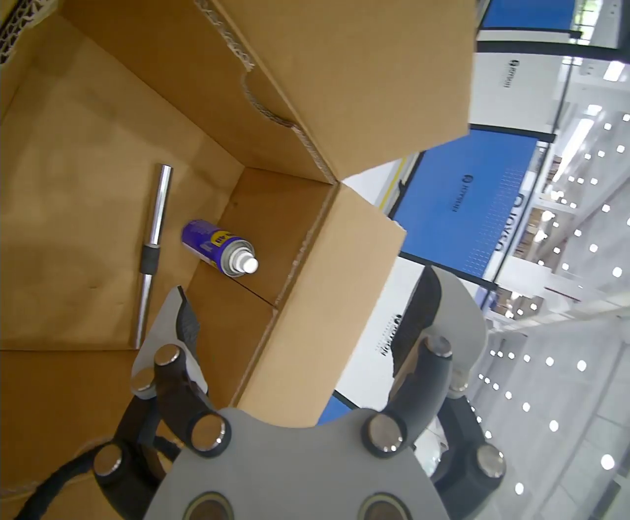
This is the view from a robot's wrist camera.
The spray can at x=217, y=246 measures 4.1cm across.
